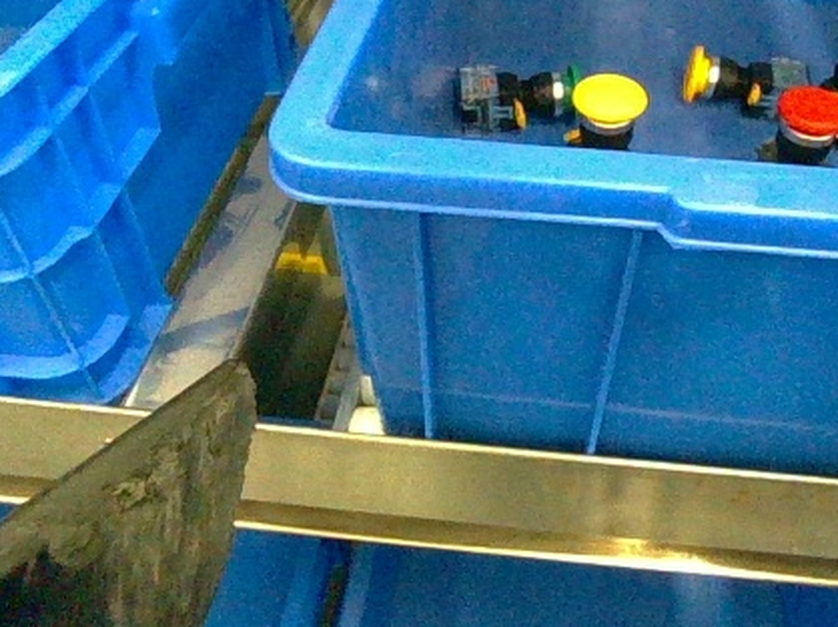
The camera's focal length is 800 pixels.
Is the list [the yellow button at (x=606, y=99), the red button at (x=814, y=111)] already sorted by image x from smallest to largest, with x growing rightward?
yes
To slide the red button at (x=814, y=111) away from the centre of the photo, which side of it should I push, right or left?
left
Scanning the image from left to right, would you reach the yellow button at (x=606, y=99) after or before the gripper?
after
